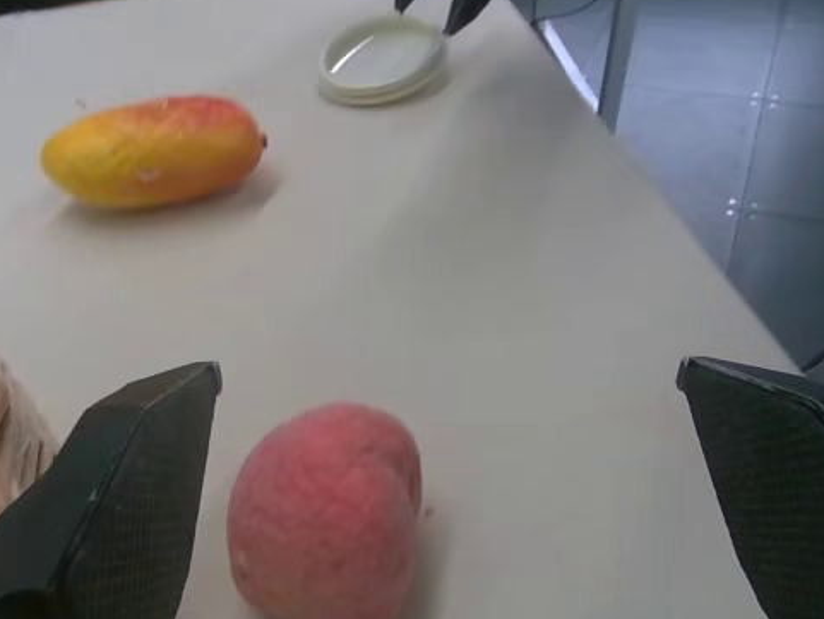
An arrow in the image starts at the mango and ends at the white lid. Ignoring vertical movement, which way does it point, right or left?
right
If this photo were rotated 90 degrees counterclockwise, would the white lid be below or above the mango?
above
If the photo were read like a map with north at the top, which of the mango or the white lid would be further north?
the white lid
